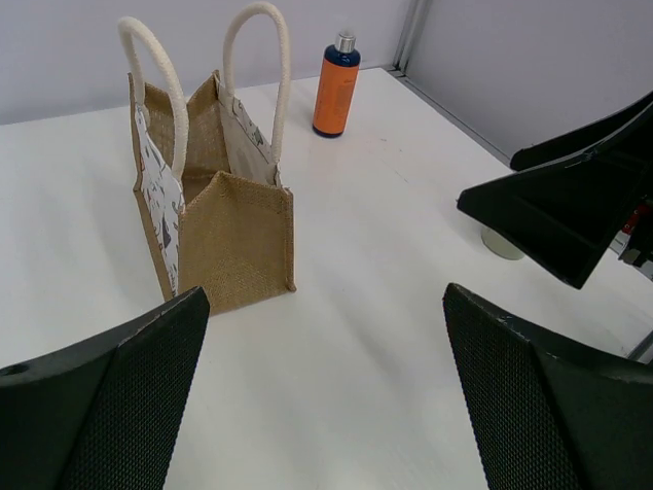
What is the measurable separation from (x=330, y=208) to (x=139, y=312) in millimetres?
277

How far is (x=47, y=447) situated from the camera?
0.066m

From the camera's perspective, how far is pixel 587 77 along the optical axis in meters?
0.659

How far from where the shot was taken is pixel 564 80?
0.689 meters

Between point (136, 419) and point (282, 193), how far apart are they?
0.270m

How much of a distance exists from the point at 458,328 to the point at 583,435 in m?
0.066

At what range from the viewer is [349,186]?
0.602m

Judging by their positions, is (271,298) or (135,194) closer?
(271,298)

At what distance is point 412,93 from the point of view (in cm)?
83.6

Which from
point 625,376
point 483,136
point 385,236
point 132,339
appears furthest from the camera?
point 483,136

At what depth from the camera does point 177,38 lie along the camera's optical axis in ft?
2.084

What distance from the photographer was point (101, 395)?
81mm

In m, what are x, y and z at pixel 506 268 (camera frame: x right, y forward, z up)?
(0.246, 0.544, -0.032)

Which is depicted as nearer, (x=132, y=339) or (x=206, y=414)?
(x=132, y=339)

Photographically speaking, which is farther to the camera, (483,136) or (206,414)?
(483,136)

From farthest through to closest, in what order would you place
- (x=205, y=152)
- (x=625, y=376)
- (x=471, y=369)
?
(x=205, y=152) > (x=471, y=369) > (x=625, y=376)

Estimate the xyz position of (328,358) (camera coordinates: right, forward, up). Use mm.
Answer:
(2, 415, -118)

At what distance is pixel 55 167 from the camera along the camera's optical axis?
528 mm

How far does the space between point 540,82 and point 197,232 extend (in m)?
0.681

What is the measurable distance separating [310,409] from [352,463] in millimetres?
60

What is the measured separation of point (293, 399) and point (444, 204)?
1.237ft

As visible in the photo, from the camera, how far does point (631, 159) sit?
17.0 cm

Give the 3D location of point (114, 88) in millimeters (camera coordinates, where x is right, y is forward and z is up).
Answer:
(-334, 631, 247)
